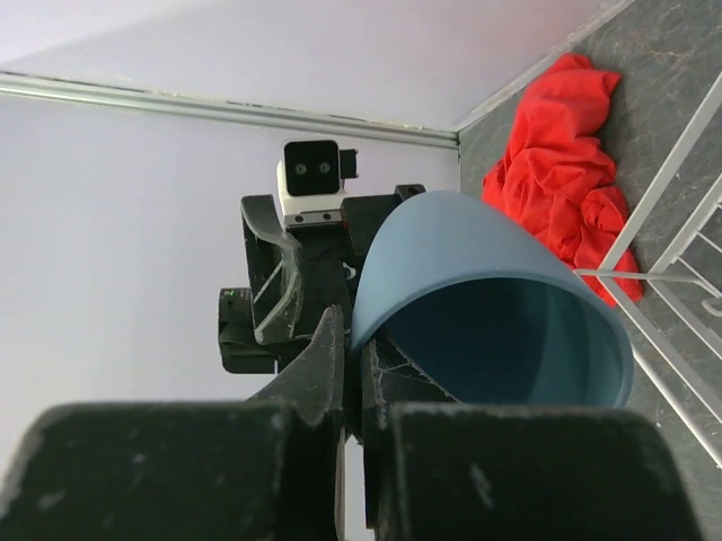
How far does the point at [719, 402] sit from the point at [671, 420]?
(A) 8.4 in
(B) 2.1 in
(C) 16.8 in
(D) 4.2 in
(B)
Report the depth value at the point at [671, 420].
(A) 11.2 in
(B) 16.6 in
(B)
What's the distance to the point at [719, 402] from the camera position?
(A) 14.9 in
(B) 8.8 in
(A)
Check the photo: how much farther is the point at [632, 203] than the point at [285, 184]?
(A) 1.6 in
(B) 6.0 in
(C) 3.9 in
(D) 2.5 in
(B)
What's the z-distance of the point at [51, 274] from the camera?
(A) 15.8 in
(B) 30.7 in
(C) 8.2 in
(B)
